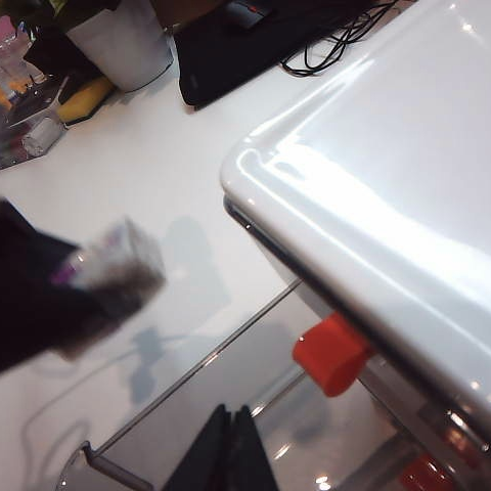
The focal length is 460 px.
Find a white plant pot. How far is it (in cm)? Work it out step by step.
Location: (125, 40)
Endpoints: (95, 64), (160, 26)
Size in the image = sqrt((160 - 95)^2 + (64 - 26)^2) = 75 px
True size: about 13.2 cm
Depth = focal length * true size / size in the image = 460 * 13.2 / 75 = 81.0 cm
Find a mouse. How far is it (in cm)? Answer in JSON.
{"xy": [246, 17], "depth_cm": 69.9}
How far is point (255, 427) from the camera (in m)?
0.089
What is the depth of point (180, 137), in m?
0.612
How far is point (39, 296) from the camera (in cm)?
24.2
